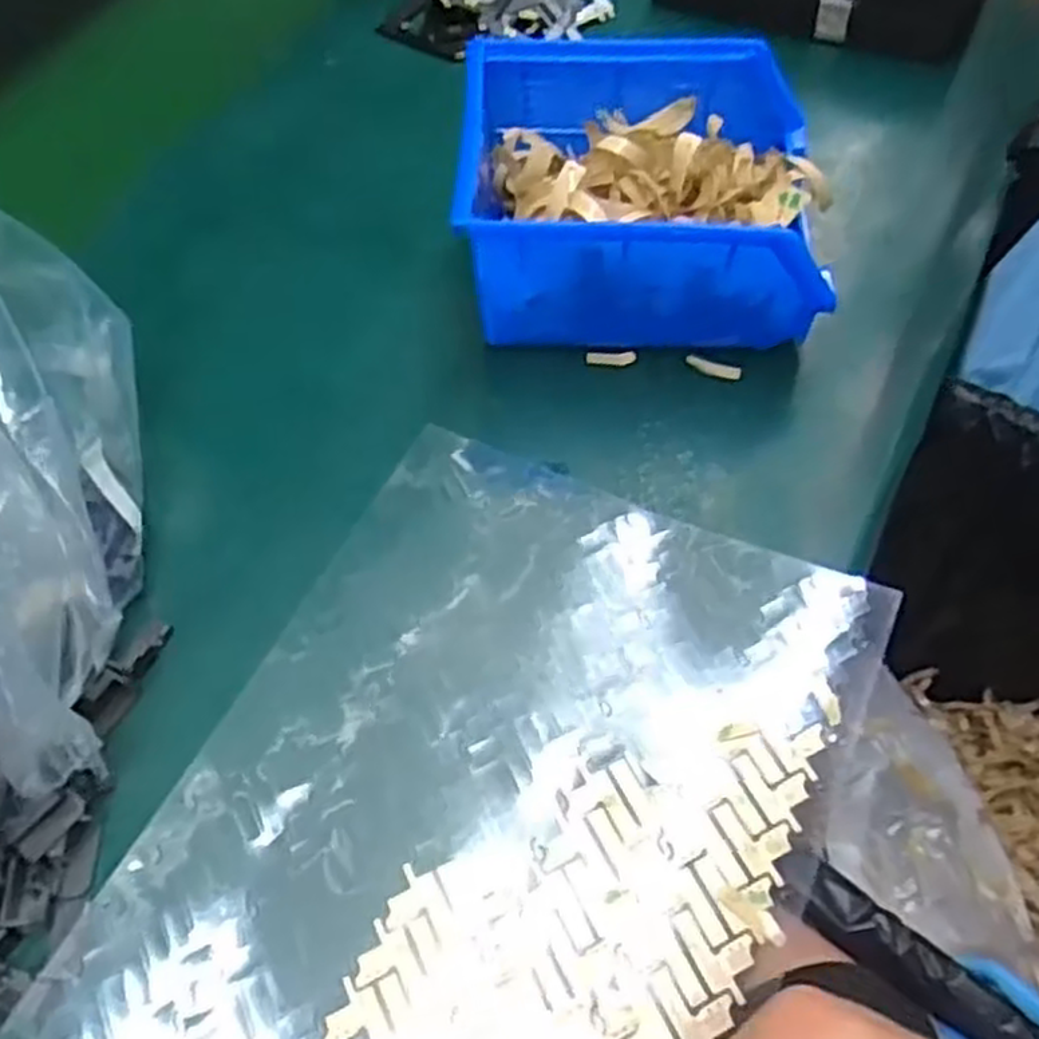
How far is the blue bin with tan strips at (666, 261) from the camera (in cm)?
37.1
